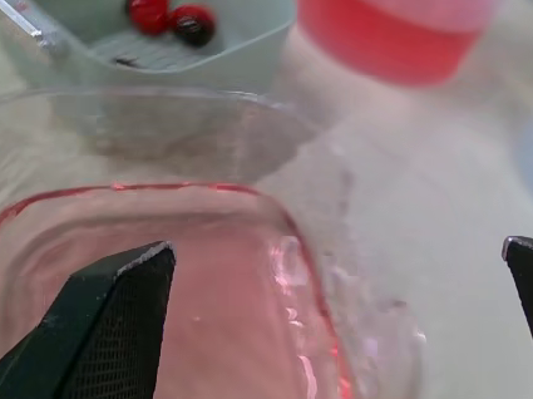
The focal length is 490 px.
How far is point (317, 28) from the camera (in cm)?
37.5
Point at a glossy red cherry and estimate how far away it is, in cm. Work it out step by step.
Position in the image: (144, 5)
Opposite edges: (126, 11), (167, 11)
Span in the image = 167 - 126 = 41 px
True span ≈ 2.7 cm
Distance = focal length · true span / span in the image = 490 · 2.7 / 41 = 32.3 cm
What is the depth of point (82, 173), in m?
0.24
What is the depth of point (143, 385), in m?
0.08
